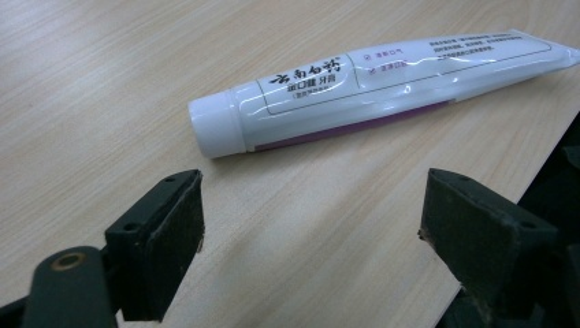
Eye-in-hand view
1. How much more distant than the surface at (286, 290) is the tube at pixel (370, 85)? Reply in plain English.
The tube at pixel (370, 85) is 0.8 inches farther back.
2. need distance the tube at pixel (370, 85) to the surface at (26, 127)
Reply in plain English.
I get 6.7 inches.
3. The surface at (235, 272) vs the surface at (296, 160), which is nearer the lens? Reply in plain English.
Closer: the surface at (235, 272)
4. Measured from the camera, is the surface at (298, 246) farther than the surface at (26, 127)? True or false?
False
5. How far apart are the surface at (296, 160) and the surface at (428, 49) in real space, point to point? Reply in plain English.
Roughly 3.3 inches.
